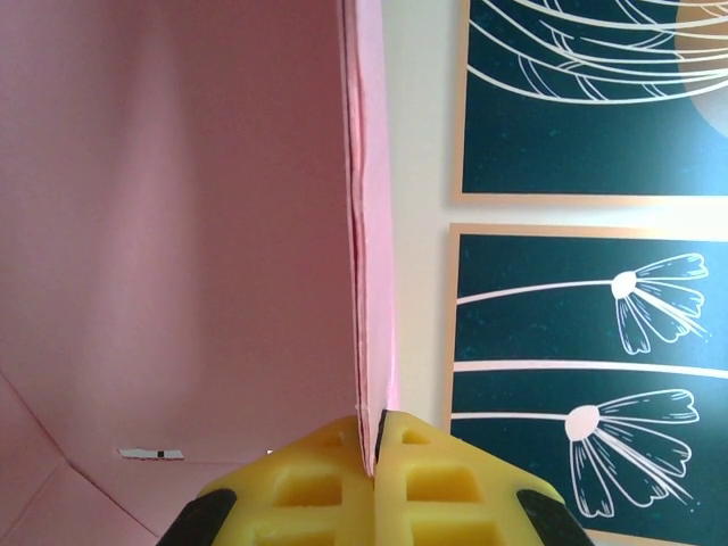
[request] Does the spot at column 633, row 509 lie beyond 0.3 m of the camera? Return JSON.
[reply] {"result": true}
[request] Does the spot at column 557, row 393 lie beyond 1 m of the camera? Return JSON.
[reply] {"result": false}
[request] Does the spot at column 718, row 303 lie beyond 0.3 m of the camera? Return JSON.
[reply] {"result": true}
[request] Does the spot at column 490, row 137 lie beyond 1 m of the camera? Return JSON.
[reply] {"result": false}
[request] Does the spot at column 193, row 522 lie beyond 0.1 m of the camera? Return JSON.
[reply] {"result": false}
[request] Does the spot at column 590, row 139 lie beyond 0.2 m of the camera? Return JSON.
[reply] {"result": true}
